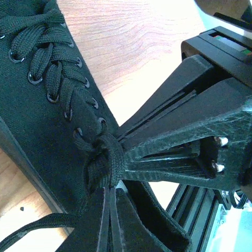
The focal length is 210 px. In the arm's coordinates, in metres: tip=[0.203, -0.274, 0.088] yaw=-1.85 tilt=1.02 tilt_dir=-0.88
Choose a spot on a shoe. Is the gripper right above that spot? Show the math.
Shoe: at (6, 100)
Spot straight below the gripper: (58, 201)
Gap right in the picture ~ -0.041 m
Gap up in the picture ~ 0.056 m
Picture right, in the arm's axes = (cos(yaw), sin(yaw)) = (cos(-1.85), sin(-1.85)) = (-0.276, -0.961)
Picture up, in the arm's axes = (-sin(yaw), cos(yaw)) = (0.961, -0.276)
Move = gap right * picture right + gap up * picture up = -0.041 * (-0.276, -0.961) + 0.056 * (0.961, -0.276) = (0.065, 0.024) m
New position = tip + move = (0.203, -0.274) + (0.065, 0.024) = (0.268, -0.250) m
Distance to move = sqrt(0.065**2 + 0.024**2) = 0.069 m
Lined up (within 0.02 m)? 0.069 >= 0.02, so no
